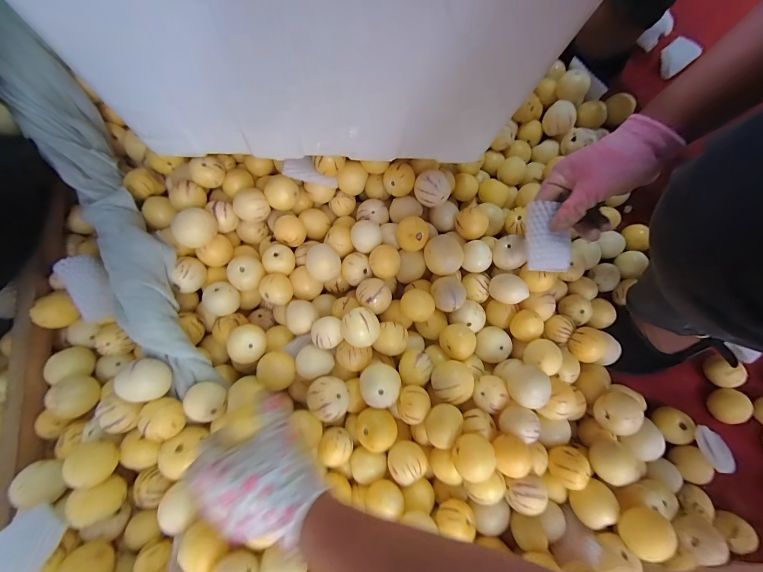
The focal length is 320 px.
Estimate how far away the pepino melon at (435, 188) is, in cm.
49.0
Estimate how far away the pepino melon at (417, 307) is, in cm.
45.4
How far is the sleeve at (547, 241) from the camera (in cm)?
37.7
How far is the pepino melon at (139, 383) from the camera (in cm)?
38.9
